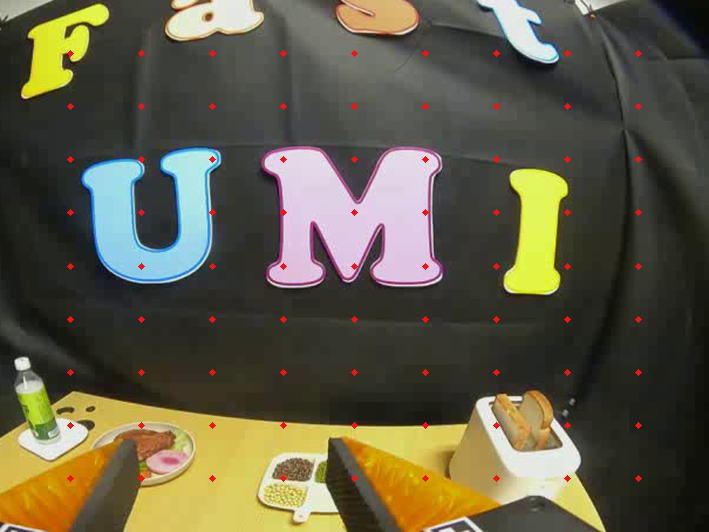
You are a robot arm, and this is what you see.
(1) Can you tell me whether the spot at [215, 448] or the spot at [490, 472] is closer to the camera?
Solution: The spot at [490, 472] is nearer the lens.
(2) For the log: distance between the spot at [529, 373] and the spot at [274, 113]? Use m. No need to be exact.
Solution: Estimated: 0.86 meters.
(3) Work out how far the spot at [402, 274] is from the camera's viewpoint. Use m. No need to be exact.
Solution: The depth is 0.78 meters.
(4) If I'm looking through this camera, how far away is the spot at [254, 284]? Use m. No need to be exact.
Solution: It's about 0.77 meters away.
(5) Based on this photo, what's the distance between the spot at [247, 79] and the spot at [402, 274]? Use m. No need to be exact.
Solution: Roughly 0.57 meters.
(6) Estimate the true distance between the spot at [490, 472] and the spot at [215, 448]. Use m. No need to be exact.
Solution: They're about 0.52 meters apart.
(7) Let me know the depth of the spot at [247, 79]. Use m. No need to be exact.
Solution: Roughly 0.72 meters.
